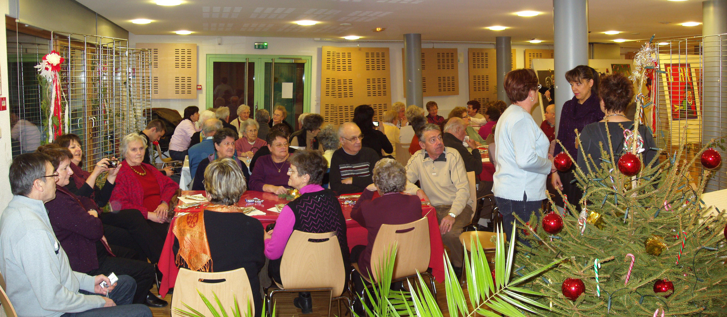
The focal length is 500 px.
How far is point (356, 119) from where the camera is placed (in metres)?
6.66

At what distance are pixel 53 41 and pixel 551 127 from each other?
609 cm

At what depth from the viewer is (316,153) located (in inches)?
134

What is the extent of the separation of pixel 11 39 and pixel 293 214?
363cm

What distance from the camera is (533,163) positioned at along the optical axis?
3.02 meters

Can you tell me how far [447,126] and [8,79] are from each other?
13.9ft

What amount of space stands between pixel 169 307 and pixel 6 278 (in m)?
1.62

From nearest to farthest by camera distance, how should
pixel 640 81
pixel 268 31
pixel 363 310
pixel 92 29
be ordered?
pixel 640 81, pixel 363 310, pixel 92 29, pixel 268 31

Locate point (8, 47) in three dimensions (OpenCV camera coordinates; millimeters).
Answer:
(-3250, -1019, 4609)

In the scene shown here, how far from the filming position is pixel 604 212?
6.30ft

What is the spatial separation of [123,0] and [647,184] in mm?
6387

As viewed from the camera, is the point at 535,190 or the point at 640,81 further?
the point at 535,190

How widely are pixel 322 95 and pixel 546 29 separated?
16.7 feet

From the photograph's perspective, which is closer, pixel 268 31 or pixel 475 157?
pixel 475 157

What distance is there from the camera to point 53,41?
226 inches

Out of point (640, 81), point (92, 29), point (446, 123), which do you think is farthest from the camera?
point (92, 29)

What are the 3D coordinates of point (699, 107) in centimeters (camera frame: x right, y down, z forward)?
(442, -67, 663)

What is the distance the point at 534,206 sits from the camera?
315 centimetres

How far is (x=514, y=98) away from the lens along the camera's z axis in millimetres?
3203

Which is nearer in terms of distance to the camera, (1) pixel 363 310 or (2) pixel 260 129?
(1) pixel 363 310

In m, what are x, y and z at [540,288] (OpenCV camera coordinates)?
(0.71, 0.52, 2.03)

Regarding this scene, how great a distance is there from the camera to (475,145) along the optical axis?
6.00 metres

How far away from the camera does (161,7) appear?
22.5ft
